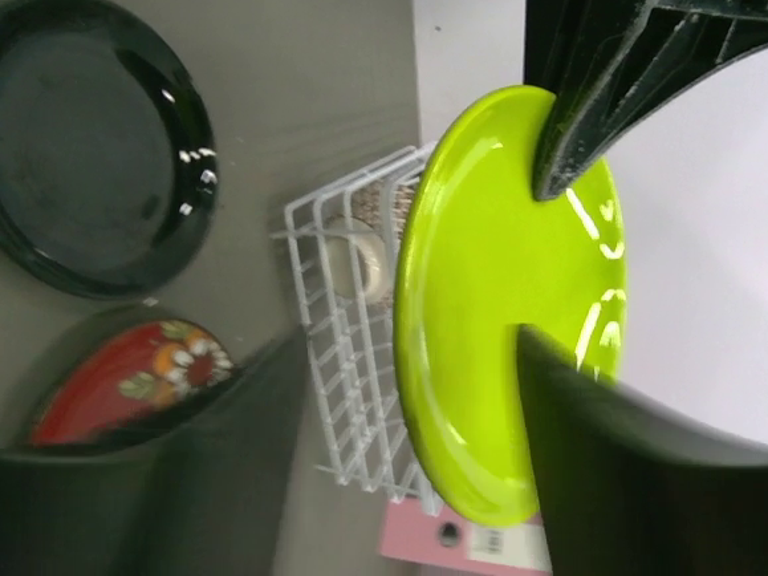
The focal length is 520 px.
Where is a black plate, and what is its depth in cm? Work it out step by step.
Position in the image: (110, 174)
Edge pixels: (108, 3), (108, 297)
Apparent size = 297 - 3 = 294 px
Actual size ≈ 14.9 cm
Distance = focal length · actual size / apparent size = 520 · 14.9 / 294 = 26.4 cm
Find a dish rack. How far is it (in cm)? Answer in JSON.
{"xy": [349, 329], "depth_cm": 55.7}
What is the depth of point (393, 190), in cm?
38.9
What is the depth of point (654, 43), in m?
0.177
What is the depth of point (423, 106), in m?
0.827
